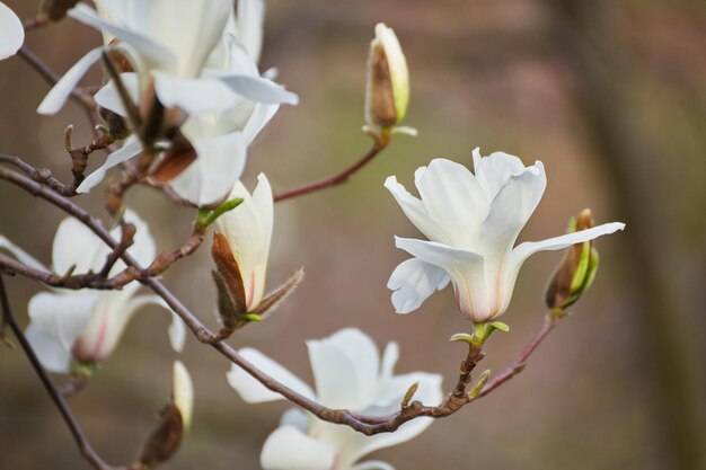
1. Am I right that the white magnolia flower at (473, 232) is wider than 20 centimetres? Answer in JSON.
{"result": false}
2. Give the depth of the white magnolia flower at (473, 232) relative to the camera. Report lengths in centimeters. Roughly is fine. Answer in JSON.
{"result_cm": 71}
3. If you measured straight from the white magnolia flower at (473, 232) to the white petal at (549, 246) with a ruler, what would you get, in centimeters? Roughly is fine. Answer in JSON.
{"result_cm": 4}
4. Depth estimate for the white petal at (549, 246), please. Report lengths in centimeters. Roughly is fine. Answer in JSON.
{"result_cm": 69}
